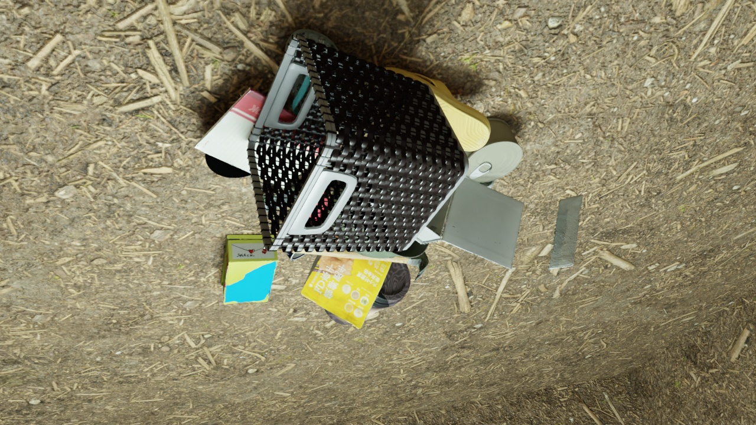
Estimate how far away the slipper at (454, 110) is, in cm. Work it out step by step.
Edge pixels: (393, 67), (473, 151)
True size parallel to the image plane ≈ 21.6 cm
Size in the image = √((473 - 393)² + (151 - 67)²) = 116 px
Focal length ≈ 540 px
Distance from the camera = focal length · true size / size in the image = 540 · 21.6 / 116 = 100.6 cm
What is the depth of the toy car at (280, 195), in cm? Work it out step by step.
Edge pixels: (262, 187), (302, 187)
True size parallel to the image plane ≈ 8.5 cm
Size in the image = 302 - 262 = 40 px
Distance from the camera = focal length · true size / size in the image = 540 · 8.5 / 40 = 114.8 cm
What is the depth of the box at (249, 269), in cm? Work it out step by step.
Edge pixels: (249, 234), (249, 302)
True size parallel to the image plane ≈ 16.8 cm
Size in the image = 302 - 234 = 68 px
Distance from the camera = focal length · true size / size in the image = 540 · 16.8 / 68 = 133.4 cm
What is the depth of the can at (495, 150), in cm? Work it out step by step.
Edge pixels: (506, 122), (475, 181)
True size parallel to the image plane ≈ 14.3 cm
Size in the image = √((506 - 475)² + (181 - 122)²) = 67 px
Distance from the camera = focal length · true size / size in the image = 540 · 14.3 / 67 = 115.3 cm
